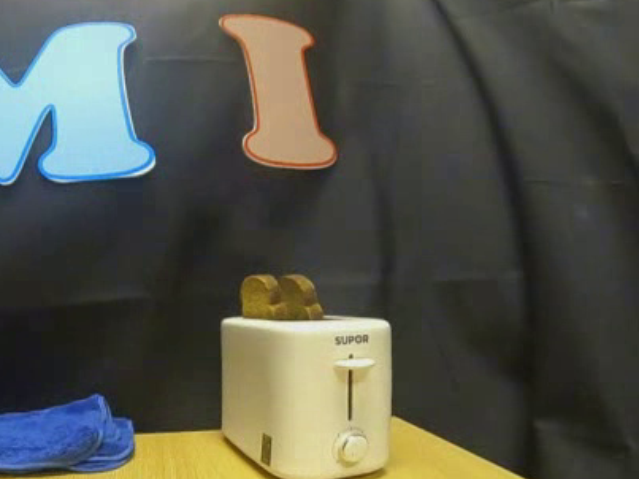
Q1. Which of these is closer to the viewer: the toaster at (306, 394) or pixel (133, 332)?
A. the toaster at (306, 394)
B. pixel (133, 332)
A1. A

Q2. Need to know how much deeper pixel (471, 257) is than pixel (281, 281).
A. 0.06m
B. 0.11m
C. 0.04m
D. 0.19m
A2. D

Q3. Measure how far the toaster at (306, 394) and pixel (330, 278) are from each other.
A. 0.31m
B. 0.14m
A3. A

Q4. Quick one: depth of pixel (330, 278)?
A. 0.47m
B. 0.72m
A4. B

